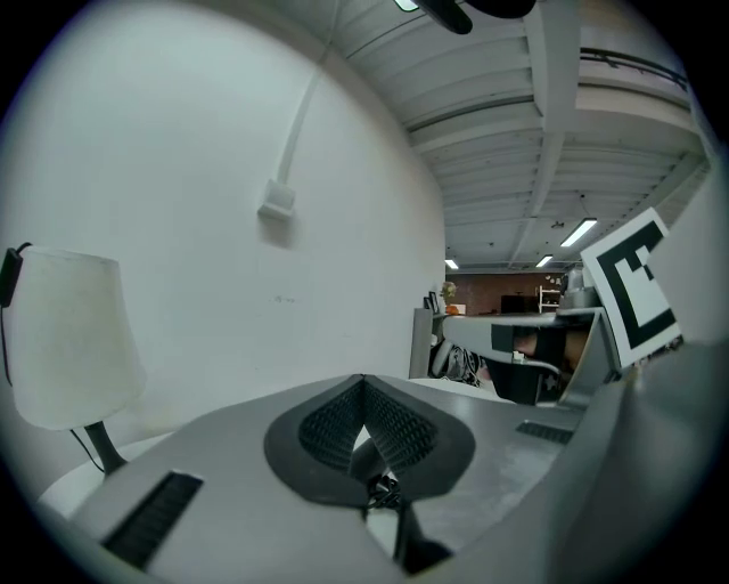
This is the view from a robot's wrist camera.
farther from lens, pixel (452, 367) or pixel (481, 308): pixel (481, 308)
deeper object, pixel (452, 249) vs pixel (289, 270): pixel (452, 249)
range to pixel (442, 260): 1.84 m
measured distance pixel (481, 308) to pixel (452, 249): 2.30 m
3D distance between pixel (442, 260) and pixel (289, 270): 1.79 m
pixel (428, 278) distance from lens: 1.45 m
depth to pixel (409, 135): 1.18 m
